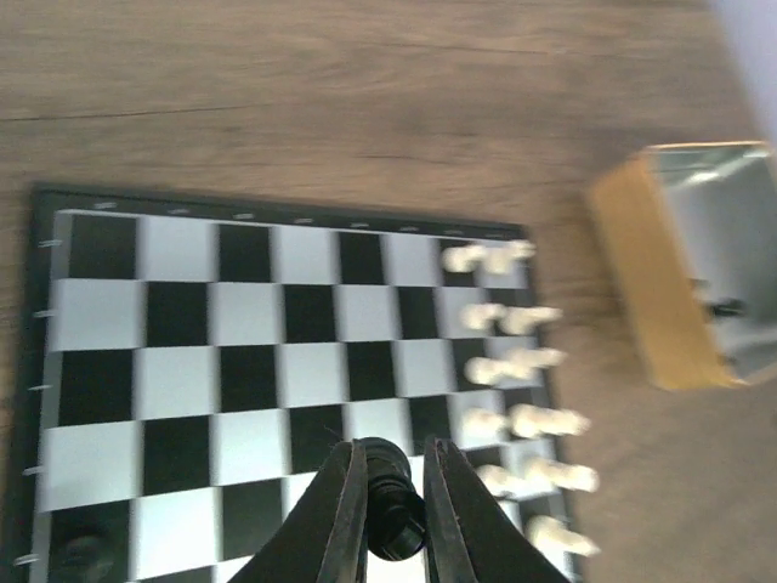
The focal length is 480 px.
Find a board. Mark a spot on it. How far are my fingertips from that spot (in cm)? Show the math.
Where the fingertips would meet: at (396, 469), depth ≈ 9.5 cm
Board: at (211, 339), depth ≈ 22.6 cm
Forward = object depth - fingertip depth = 22.6 - 9.5 = 13.1 cm
Right of the fingertips ≈ -8.7 cm
Down from the fingertips ≈ -1.4 cm
Straight-line distance = sqrt(forward^2 + right^2 + down^2) = sqrt(13.1^2 + (-8.7)^2 + (-1.4)^2) = 15.8 cm
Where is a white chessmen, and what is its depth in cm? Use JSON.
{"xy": [546, 533], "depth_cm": 26.7}
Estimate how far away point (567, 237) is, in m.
0.368
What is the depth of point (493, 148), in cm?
35.8
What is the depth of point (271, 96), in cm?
29.1
